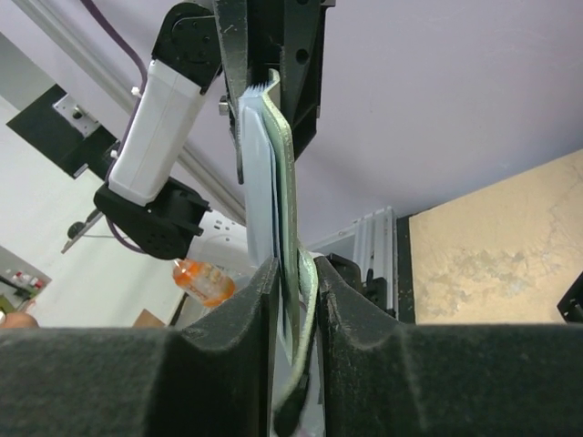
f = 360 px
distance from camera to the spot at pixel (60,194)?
Around 102.2 inches

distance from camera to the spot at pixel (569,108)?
Around 22.5 inches

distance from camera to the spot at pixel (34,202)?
Around 96.7 inches

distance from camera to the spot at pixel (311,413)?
Around 22.0 inches

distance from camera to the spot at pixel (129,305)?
Around 107.9 inches

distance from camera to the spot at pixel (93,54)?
Around 26.2 inches

